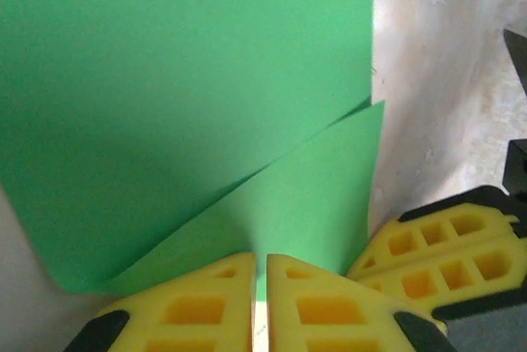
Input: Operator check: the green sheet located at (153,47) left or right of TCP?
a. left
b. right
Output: a
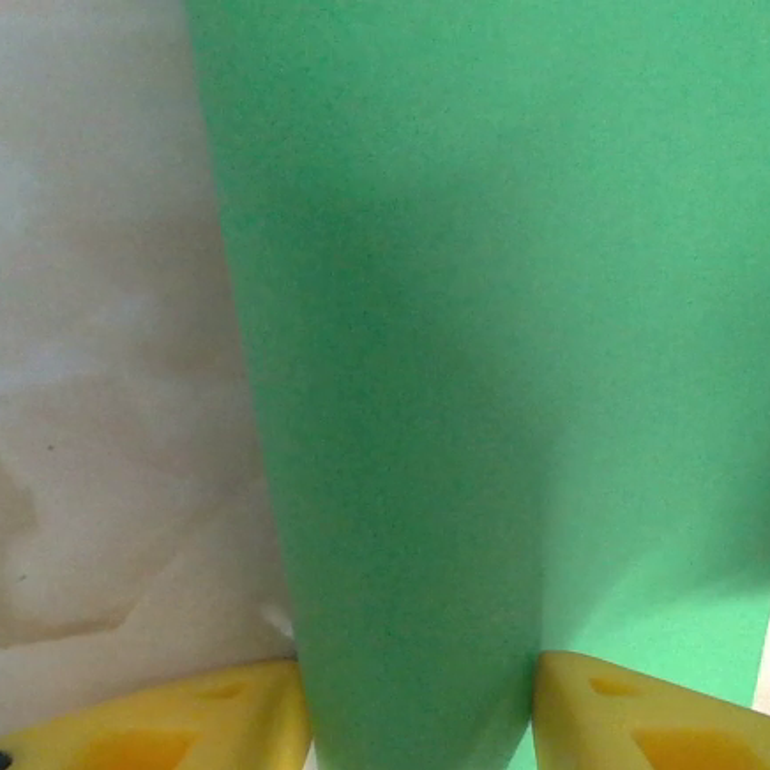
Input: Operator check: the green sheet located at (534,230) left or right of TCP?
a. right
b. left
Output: a
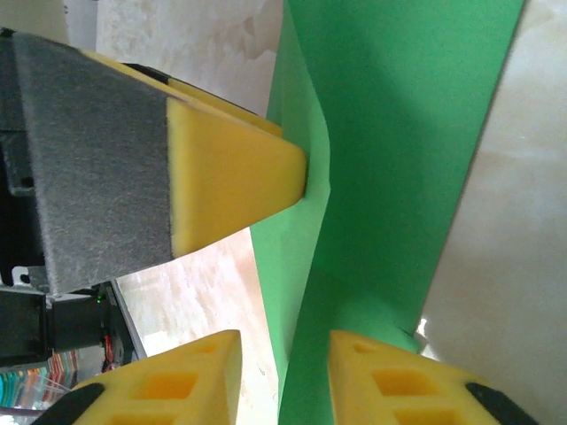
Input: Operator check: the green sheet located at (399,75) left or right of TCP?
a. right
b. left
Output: a
